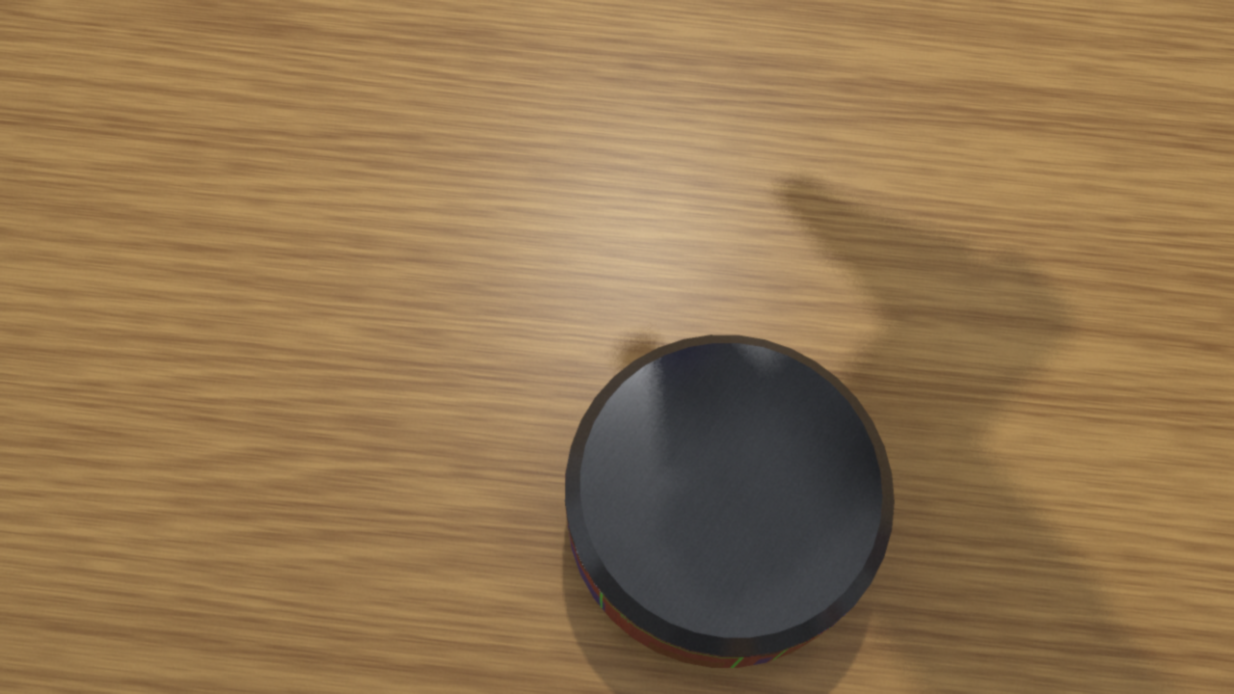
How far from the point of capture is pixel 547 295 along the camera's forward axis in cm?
35.1

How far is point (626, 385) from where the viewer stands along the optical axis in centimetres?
30.4

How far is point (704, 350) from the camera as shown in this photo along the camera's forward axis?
308mm

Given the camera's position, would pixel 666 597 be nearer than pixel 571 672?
Yes

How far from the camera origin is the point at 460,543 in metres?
0.323

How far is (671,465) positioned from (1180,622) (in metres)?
0.150

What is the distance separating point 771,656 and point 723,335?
8.5cm

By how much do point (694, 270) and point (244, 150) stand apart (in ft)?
0.485

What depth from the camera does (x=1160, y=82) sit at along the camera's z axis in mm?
382

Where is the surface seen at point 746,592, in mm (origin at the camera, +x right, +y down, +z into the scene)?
(32, 60, 285)

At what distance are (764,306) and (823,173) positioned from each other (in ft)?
0.167

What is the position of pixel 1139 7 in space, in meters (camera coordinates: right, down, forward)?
(0.177, -0.115, 0.393)

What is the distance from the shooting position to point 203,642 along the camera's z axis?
12.32 inches

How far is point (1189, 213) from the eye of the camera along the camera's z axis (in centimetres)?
36.4

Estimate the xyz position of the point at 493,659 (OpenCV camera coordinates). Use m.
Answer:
(-0.033, 0.084, 0.312)

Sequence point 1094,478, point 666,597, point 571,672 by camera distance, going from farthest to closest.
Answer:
point 1094,478 > point 571,672 > point 666,597

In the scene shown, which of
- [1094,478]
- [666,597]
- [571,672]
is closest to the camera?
[666,597]

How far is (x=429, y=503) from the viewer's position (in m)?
0.327

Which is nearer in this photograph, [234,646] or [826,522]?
[826,522]

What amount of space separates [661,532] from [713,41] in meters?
0.177

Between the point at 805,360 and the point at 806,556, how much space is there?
0.053m

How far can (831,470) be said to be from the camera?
296 millimetres
